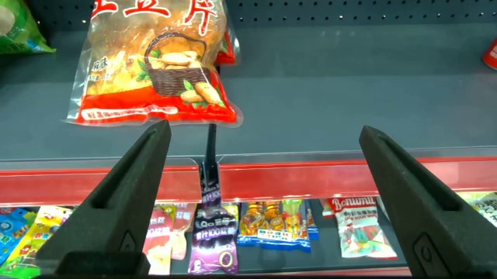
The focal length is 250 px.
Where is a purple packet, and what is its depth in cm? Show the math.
Location: (213, 256)
Edges: (192, 240), (234, 240)
Span in the image = 234 - 192 = 42 px
Real span ≈ 10.0 cm
Distance from the camera = focal length × real span / span in the image = 250 × 10.0 / 42 = 59.5 cm
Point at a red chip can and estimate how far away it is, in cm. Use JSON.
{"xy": [489, 58], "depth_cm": 35.4}
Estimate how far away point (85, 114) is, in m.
0.280
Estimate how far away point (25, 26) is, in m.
0.375
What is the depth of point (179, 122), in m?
0.276
